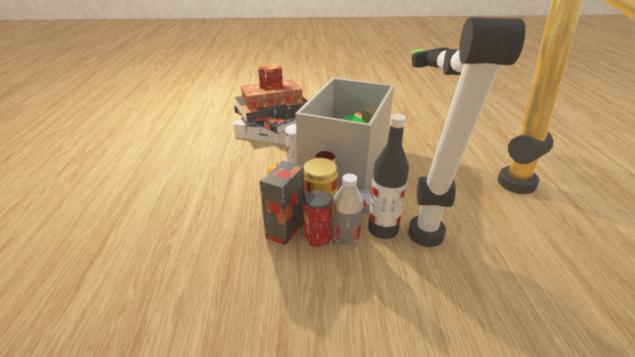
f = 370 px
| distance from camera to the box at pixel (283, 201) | 79.6 centimetres |
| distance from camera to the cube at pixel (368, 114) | 110.9 centimetres |
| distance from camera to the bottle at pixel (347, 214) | 79.8 centimetres |
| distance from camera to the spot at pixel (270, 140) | 128.3 centimetres |
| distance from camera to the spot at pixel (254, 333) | 68.0 centimetres |
